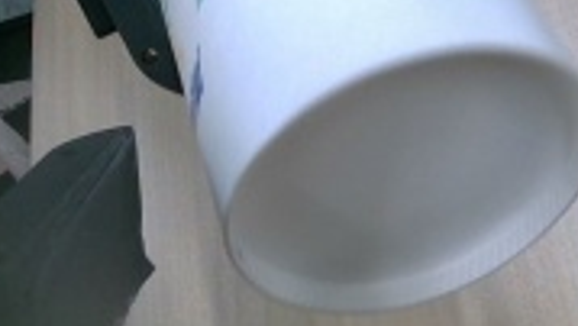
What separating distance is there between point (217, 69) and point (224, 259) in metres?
0.103

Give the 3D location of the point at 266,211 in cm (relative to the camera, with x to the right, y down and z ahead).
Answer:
(-0.3, 0.6, 9.3)

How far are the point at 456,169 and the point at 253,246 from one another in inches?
1.21

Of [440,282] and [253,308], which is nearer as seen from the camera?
[440,282]

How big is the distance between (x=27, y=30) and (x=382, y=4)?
1.269 feet

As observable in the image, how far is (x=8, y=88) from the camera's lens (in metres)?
0.362

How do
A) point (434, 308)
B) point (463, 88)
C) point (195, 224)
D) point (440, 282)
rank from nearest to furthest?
point (463, 88) → point (440, 282) → point (434, 308) → point (195, 224)

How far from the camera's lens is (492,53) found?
0.081 m

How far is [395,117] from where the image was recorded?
90 millimetres

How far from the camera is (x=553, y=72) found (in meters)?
0.084

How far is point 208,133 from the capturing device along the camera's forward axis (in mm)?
94

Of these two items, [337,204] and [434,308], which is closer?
[337,204]

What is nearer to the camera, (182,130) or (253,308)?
(253,308)

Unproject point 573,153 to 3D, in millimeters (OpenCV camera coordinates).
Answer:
(40, -1, 96)

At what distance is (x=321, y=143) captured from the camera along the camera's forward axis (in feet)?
0.290

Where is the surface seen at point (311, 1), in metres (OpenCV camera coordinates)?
(0.003, -0.020, 0.087)

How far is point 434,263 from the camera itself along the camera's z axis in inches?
4.27

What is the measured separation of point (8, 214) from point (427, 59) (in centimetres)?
4.9

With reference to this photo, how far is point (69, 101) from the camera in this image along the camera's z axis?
221 millimetres

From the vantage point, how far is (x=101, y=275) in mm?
83

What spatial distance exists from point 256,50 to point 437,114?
25mm

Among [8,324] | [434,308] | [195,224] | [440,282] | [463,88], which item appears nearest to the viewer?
[8,324]
